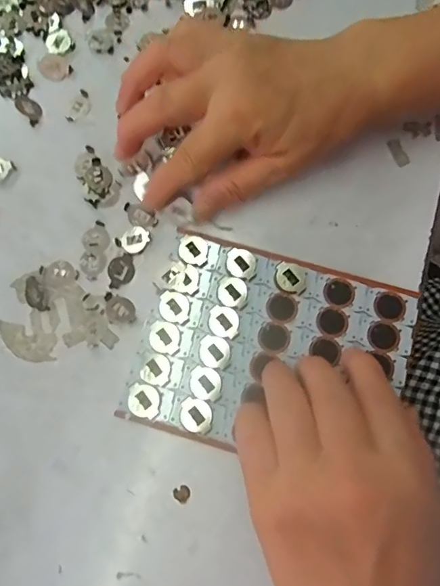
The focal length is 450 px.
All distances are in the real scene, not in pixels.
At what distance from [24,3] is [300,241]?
0.25 meters

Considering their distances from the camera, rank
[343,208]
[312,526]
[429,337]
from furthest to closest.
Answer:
[429,337]
[343,208]
[312,526]

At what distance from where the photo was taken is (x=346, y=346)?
256 mm

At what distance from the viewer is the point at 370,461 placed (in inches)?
7.06

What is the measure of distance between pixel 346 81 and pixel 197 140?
0.284ft

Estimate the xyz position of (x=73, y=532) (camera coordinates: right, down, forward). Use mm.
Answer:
(-77, 126, 236)

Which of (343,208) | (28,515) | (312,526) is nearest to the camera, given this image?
(312,526)

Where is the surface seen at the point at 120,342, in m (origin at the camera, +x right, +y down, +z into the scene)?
(-0.058, 0.029, 0.261)

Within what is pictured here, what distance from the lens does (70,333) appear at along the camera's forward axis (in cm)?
26.2

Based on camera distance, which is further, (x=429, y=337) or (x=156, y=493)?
(x=429, y=337)

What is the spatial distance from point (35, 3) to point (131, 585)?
0.37 metres

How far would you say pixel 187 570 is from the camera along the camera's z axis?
0.757ft

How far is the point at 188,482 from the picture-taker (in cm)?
24.1

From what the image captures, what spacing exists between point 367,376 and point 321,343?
4.3 cm

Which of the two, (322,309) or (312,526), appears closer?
(312,526)

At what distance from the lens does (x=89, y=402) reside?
25.2 centimetres

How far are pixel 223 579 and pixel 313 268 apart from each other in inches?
6.89

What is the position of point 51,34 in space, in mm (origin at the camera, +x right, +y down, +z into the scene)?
(-116, -178, 307)

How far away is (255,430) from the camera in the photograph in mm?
208

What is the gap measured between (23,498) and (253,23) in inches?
13.22

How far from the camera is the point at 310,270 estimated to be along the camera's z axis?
10.54 inches

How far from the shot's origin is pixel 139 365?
25.4cm
